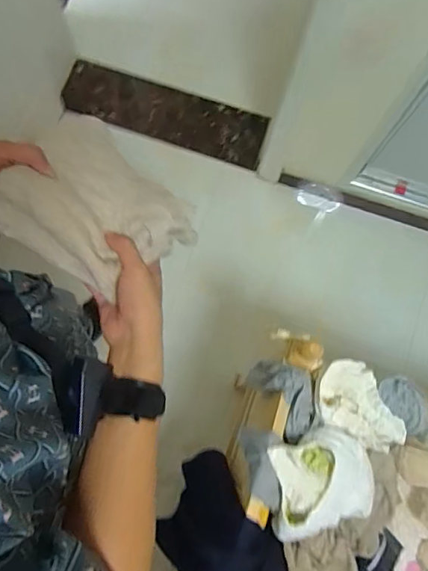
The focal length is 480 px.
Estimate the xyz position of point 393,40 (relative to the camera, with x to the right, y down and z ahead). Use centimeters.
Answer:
(44.3, -60.6, 121.3)

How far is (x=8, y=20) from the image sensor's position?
134.3cm

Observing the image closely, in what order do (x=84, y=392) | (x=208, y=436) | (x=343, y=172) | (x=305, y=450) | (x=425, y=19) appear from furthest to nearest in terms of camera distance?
(x=208, y=436), (x=343, y=172), (x=425, y=19), (x=305, y=450), (x=84, y=392)

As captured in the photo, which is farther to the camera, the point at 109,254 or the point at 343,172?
the point at 343,172

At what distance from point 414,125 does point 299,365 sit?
0.94m

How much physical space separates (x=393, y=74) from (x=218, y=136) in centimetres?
63.2

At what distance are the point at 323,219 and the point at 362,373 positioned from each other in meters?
1.02

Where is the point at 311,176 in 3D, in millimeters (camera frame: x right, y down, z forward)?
(331, -374, 1653)

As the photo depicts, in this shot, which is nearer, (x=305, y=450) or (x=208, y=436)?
(x=305, y=450)

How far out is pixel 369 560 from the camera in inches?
33.19

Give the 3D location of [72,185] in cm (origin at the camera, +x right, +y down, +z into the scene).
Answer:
(-15.4, -10.8, 51.0)

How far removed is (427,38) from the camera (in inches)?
45.71

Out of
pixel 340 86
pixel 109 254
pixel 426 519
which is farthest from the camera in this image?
pixel 340 86

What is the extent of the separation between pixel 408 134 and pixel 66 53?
107.2 centimetres

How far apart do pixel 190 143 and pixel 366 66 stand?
64.3 centimetres

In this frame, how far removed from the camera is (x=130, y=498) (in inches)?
16.67

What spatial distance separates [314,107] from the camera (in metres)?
1.49

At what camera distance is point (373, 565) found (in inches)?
32.91

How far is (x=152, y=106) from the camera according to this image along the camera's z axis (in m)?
1.77

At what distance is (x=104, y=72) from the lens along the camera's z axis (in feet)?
5.84

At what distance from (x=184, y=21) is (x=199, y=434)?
1.59 m

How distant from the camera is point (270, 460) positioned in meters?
0.75

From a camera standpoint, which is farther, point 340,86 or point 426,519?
point 340,86
